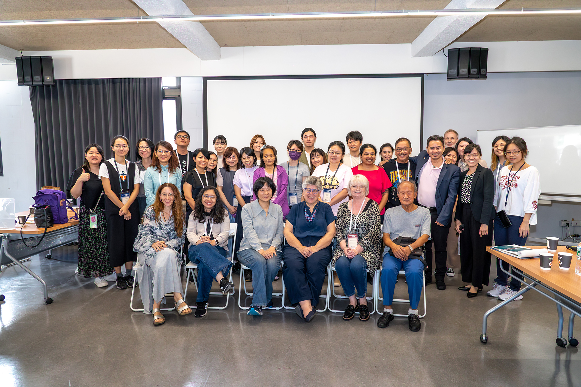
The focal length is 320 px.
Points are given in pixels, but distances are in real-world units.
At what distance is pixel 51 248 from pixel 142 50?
140 inches

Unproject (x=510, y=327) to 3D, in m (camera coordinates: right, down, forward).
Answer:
(1.82, 1.11, 2.68)

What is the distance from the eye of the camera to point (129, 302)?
126 inches

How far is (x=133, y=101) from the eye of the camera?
5629 mm

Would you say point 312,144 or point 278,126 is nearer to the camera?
point 312,144

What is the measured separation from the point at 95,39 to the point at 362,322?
5.54m

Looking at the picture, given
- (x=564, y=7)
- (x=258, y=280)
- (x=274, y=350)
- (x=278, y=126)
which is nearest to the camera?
(x=274, y=350)

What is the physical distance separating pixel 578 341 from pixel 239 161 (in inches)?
139

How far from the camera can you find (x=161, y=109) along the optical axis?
5.61 metres

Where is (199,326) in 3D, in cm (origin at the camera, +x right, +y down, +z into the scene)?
(-77, 112, 271)

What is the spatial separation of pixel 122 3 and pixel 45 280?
3.44 meters

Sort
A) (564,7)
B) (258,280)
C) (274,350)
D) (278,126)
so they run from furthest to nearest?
(278,126) > (564,7) > (258,280) > (274,350)

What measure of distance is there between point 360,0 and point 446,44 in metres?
1.67

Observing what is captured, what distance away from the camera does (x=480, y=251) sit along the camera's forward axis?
3277 millimetres

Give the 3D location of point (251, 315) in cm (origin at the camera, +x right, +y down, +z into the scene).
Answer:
(-35, 109, 288)

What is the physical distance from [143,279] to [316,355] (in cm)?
167

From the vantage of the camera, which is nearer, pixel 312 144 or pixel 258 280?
pixel 258 280

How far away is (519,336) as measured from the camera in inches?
99.8

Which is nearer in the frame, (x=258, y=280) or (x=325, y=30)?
(x=258, y=280)

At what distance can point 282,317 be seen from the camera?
113 inches

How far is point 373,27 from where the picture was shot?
4531 millimetres

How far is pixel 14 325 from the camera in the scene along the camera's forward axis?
9.02 feet

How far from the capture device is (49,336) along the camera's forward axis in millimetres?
2555
